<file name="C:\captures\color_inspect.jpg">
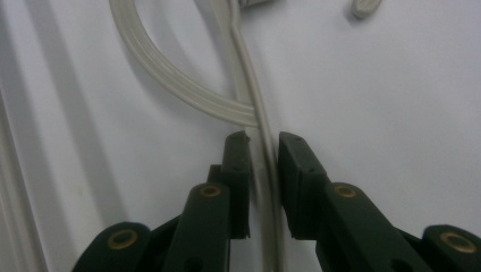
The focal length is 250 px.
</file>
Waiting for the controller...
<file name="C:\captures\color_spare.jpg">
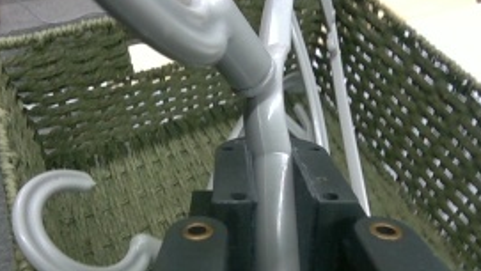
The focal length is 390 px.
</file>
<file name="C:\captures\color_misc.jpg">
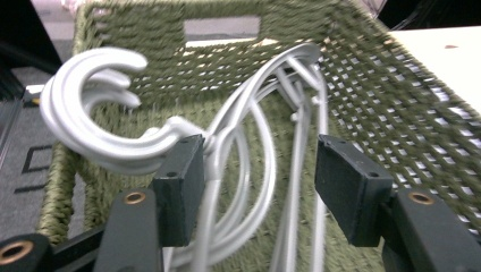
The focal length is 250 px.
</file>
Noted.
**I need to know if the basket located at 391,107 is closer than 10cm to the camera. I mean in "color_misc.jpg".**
no

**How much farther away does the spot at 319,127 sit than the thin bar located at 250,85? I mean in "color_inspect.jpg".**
2.0cm farther.

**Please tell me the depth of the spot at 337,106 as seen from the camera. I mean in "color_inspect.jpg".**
Roughly 11.8cm.

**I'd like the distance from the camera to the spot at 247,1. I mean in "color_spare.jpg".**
The spot at 247,1 sits about 28.7cm away.

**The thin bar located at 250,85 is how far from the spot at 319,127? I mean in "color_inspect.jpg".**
Estimated: 4.2cm.

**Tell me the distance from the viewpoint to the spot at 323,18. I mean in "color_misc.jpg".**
Roughly 27.7cm from the viewpoint.

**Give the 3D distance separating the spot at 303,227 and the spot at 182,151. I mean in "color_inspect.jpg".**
It's about 6.2cm.

